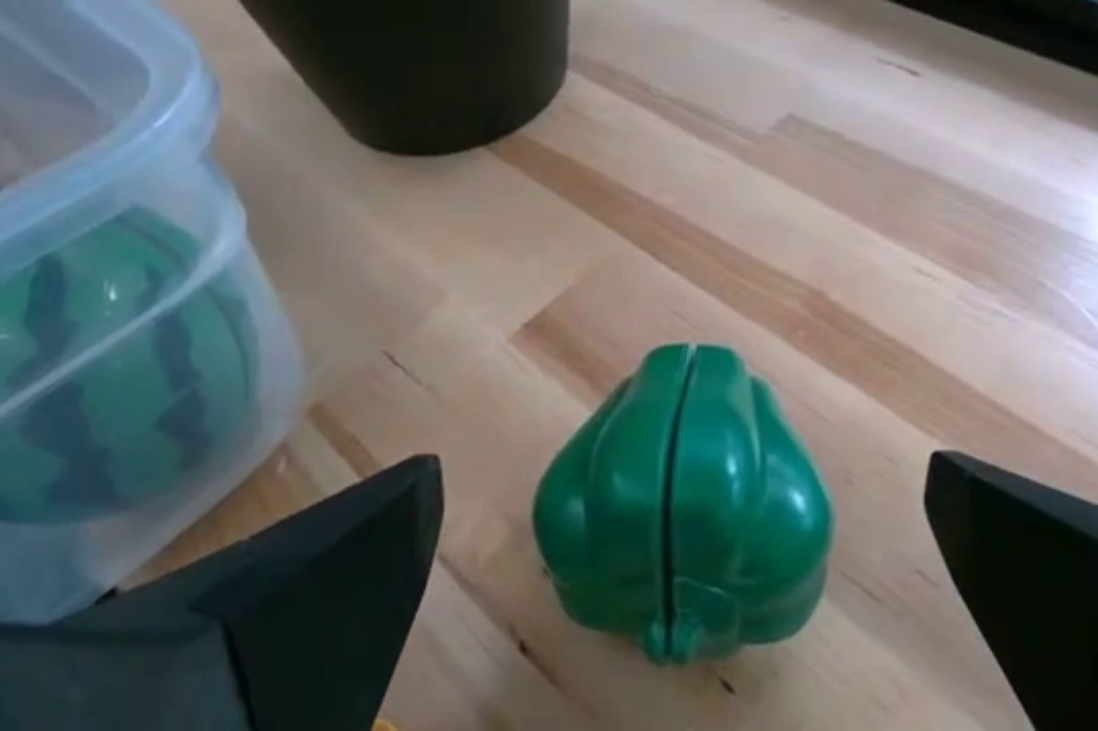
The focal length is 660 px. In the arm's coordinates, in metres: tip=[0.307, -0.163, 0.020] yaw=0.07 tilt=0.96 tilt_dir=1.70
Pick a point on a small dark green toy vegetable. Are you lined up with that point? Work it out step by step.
Small dark green toy vegetable: at (683, 518)
Where the gripper would land, going straight down: (694, 479)
Gap right in the picture: about -0.003 m
Gap up in the picture: about -0.011 m
Picture right, in the arm's axes = (cos(yaw), sin(yaw)) = (cos(0.07), sin(0.07)) = (0.998, 0.070)
Picture up, in the arm's axes = (-sin(yaw), cos(yaw)) = (-0.070, 0.998)
Move = gap right * picture right + gap up * picture up = -0.003 * (0.998, 0.070) + (-0.011) * (-0.070, 0.998) = (-0.002, -0.011) m
Target = tip + move = (0.307, -0.163) + (-0.002, -0.011) = (0.305, -0.174) m
Distance to move = sqrt((-0.002)^2 + (-0.011)^2) = 0.011 m
Lined up (within 0.02 m)? 0.011 < 0.02, so yes
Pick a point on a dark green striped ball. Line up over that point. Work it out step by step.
Dark green striped ball: at (121, 436)
Where the gripper would land, going straight down: (694, 479)
Gap right in the picture: about -0.095 m
Gap up in the picture: about 0.006 m
Picture right, in the arm's axes = (cos(yaw), sin(yaw)) = (cos(0.07), sin(0.07)) = (0.998, 0.070)
Picture up, in the arm's axes = (-sin(yaw), cos(yaw)) = (-0.070, 0.998)
Move = gap right * picture right + gap up * picture up = -0.095 * (0.998, 0.070) + 0.006 * (-0.070, 0.998) = (-0.095, -0.001) m
Target = tip + move = (0.307, -0.163) + (-0.095, -0.001) = (0.212, -0.164) m
Distance to move = sqrt((-0.095)^2 + (-0.001)^2) = 0.095 m
Lined up before the move (within 0.02 m)? 0.095 >= 0.02, so no
